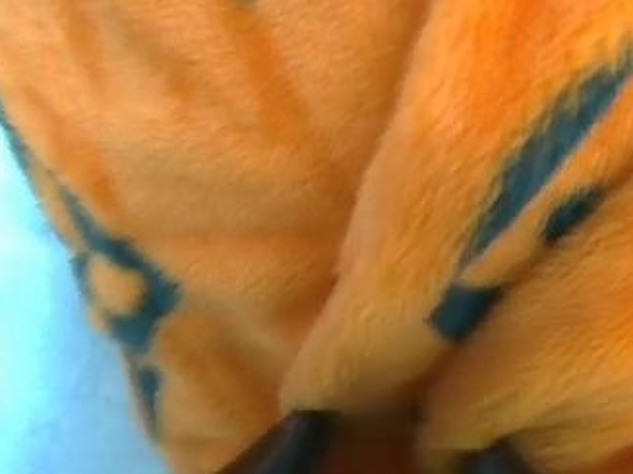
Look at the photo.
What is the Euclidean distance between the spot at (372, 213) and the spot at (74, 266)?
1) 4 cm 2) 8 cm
2
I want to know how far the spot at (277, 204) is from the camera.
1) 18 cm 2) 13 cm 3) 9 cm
2
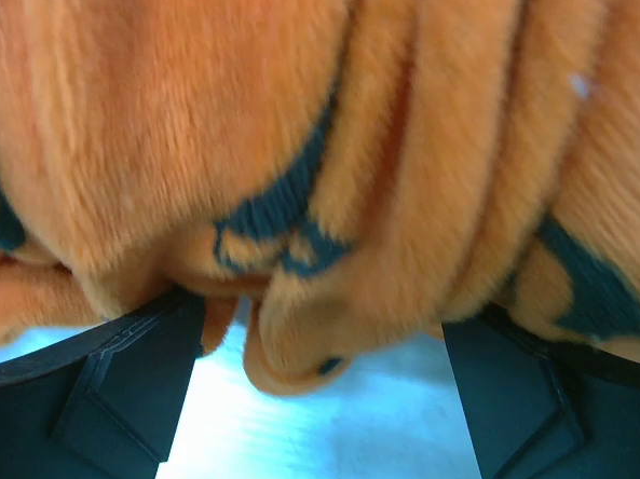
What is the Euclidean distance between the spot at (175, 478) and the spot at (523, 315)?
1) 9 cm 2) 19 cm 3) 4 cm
2
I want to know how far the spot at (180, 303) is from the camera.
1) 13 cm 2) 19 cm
1
